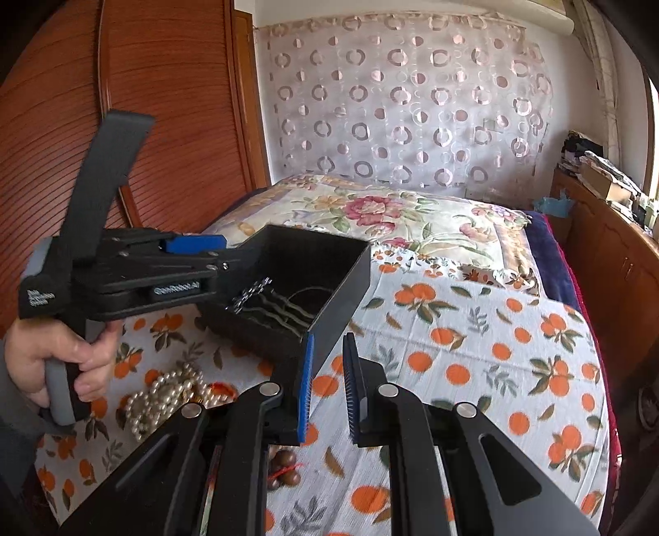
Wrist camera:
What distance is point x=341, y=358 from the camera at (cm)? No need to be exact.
roughly 21 cm
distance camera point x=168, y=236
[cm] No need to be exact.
roughly 18 cm
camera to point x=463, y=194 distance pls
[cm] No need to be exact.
roughly 174 cm
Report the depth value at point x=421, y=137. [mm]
roughly 1613 mm
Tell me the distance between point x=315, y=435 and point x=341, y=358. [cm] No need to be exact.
roughly 7 cm
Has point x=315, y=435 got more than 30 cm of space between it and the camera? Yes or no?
no
